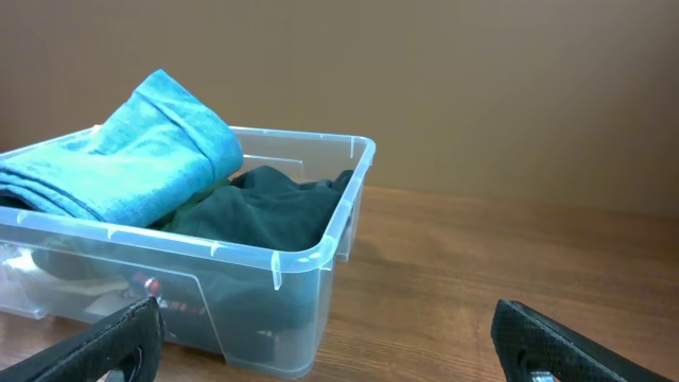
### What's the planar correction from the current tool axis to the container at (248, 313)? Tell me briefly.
Go 64 millimeters left and 114 millimeters down.

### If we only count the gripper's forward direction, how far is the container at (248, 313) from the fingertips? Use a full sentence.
Along the tool axis, the container sits beyond the tool tip by 117 millimeters.

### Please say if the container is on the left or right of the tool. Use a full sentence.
Aligning the TCP with the container requires a shift to the left.

